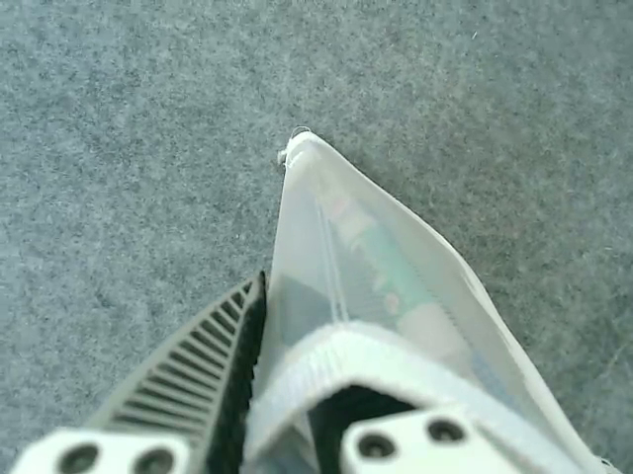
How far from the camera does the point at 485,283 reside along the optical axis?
289 millimetres

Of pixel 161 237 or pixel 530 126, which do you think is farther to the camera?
pixel 530 126

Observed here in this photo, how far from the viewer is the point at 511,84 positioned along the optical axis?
285 millimetres

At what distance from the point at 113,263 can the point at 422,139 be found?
19.9cm

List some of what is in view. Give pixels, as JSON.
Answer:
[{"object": "translucent pouch", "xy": [434, 295]}]

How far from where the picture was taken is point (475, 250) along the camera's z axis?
287mm

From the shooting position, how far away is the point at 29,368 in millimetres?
251

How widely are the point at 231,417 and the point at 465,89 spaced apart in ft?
0.840

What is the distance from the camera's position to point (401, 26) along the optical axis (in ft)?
0.898

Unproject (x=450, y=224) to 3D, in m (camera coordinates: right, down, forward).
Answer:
(0.086, -0.008, 0.284)

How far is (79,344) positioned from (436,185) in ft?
0.760

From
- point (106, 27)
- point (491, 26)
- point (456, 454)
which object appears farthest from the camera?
point (491, 26)

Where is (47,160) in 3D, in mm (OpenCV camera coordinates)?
(-148, -42, 249)

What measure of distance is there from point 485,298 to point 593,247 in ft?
0.275

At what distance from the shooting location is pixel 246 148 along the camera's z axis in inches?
10.39

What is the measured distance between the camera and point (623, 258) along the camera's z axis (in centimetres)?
30.3

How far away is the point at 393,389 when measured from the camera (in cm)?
8.7

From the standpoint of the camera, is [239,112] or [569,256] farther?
[569,256]
